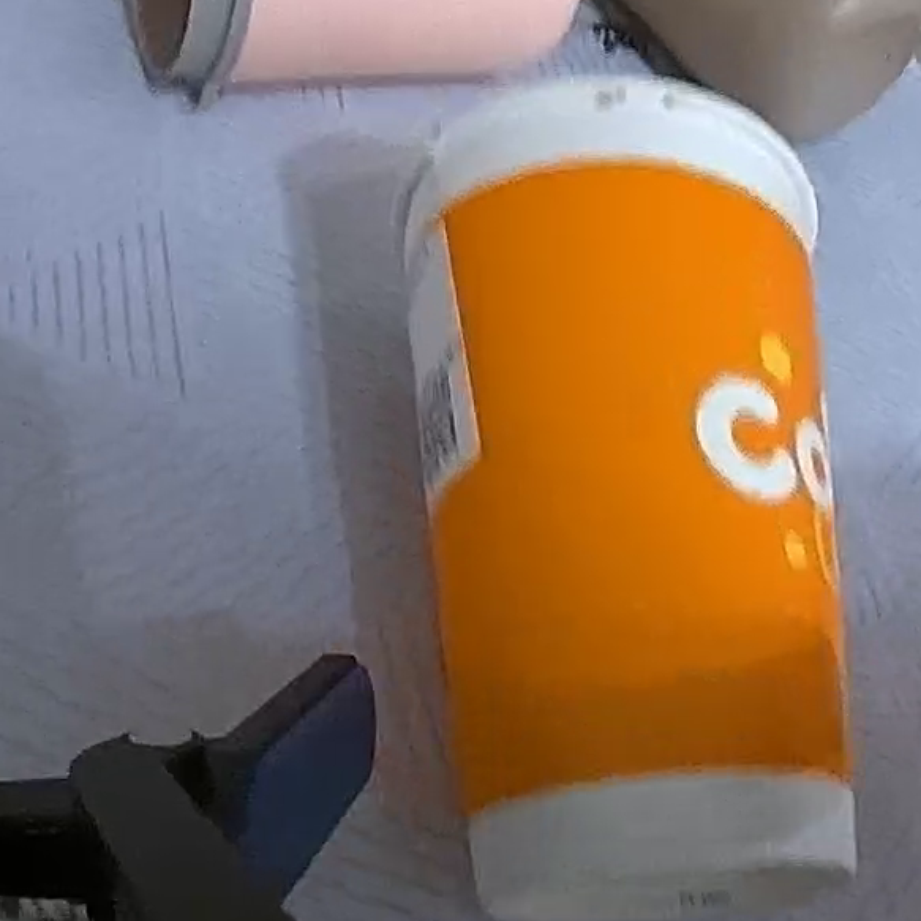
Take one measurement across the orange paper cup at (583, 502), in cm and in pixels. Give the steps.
Physical size: about 6.5 cm
Endpoints: (430, 512), (831, 487)
Size in the image = sqrt((831 - 430)^2 + (512 - 487)^2) = 402 px
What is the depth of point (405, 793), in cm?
19.5
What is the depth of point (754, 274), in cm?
20.1
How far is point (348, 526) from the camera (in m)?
0.224
